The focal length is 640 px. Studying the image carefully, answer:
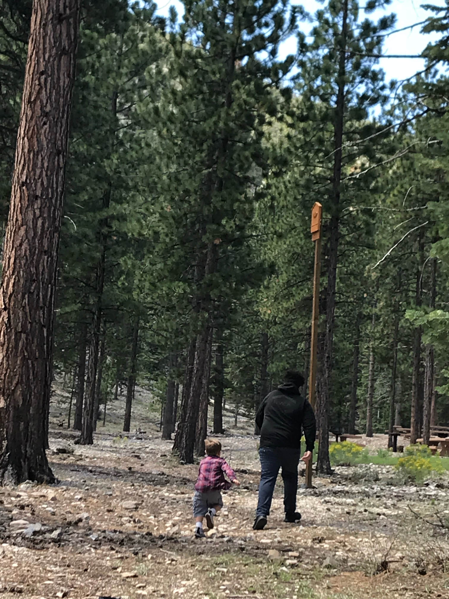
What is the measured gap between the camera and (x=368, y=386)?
1457 inches

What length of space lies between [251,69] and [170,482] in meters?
10.7

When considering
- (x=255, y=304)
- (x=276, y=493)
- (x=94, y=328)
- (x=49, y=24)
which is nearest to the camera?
(x=49, y=24)

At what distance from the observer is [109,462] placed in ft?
48.3

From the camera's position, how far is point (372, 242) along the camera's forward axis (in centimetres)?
2552

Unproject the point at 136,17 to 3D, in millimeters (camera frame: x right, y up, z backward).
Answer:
(-2033, 6526, -14875)

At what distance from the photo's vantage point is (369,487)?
12.9 meters

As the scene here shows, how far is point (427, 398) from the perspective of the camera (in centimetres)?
2500

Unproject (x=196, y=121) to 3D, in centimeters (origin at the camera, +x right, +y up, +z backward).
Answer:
(-73, 470, -1697)

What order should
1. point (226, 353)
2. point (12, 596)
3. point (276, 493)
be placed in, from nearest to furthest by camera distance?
point (12, 596), point (276, 493), point (226, 353)

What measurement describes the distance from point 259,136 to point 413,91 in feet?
24.0

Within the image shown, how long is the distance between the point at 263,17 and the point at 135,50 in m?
3.61

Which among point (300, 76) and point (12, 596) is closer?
point (12, 596)

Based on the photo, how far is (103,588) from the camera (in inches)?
173

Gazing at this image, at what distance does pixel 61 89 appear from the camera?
910 centimetres

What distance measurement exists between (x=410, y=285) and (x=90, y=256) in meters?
17.6

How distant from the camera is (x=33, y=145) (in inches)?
352

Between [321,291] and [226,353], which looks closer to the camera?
[321,291]

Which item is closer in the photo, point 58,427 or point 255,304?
point 255,304

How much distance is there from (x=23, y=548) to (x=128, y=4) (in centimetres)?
1243

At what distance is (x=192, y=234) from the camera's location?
59.9 ft

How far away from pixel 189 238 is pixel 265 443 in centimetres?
1094

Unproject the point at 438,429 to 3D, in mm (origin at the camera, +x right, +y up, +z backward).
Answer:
(8746, -5293, -26297)
